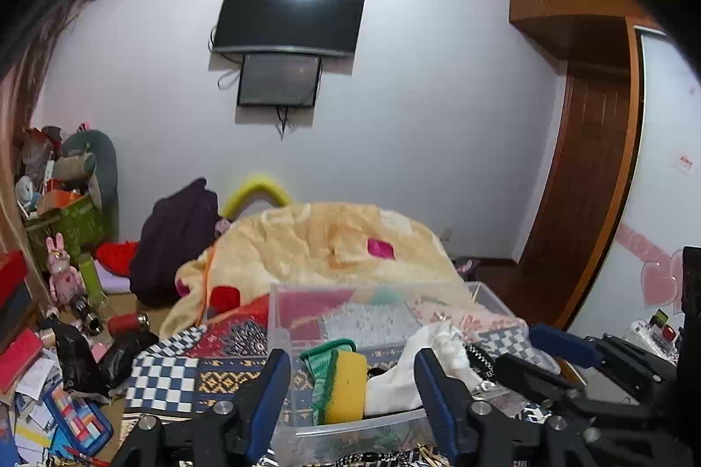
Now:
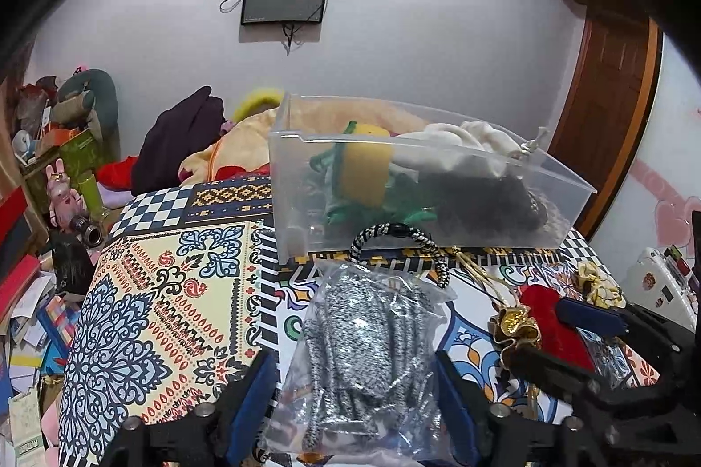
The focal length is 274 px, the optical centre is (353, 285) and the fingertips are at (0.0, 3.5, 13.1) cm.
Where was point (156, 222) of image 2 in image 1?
[170, 403]
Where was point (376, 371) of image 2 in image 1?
out of view
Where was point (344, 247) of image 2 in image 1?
[330, 463]
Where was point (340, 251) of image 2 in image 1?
[327, 465]
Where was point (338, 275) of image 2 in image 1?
out of view
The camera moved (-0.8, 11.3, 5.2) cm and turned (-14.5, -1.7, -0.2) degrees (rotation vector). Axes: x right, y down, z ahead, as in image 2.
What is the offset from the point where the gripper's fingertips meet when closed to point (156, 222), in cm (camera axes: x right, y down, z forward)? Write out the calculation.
Match in image 1: (170, 403)
Lens distortion: too large to triangulate
Estimated depth ≈ 18.4 cm
Right of the camera ≈ -16.7 cm
Down from the camera ≈ -5.4 cm
Offset = (right, down, depth) − fingertips = (-16.7, -5.4, 18.4) − (0.0, 3.5, 13.1) = (-16.7, -8.9, 5.3) cm
Between the fingers? no
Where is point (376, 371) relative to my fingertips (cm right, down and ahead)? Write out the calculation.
Match in image 1: out of view, so can't triangulate
Estimated depth ≈ 10.1 cm
Right of the camera = (x − centre x) × depth / focal length = (376 − 353) × 10.1 / 274 = 0.8 cm
Down from the camera = (y − centre y) × depth / focal length = (371 − 285) × 10.1 / 274 = 3.2 cm
Offset = (right, down, depth) − fingertips = (0.8, 3.2, 10.1) − (0.0, 3.5, 13.1) = (0.8, -0.3, -3.0) cm
Between the fingers? maybe
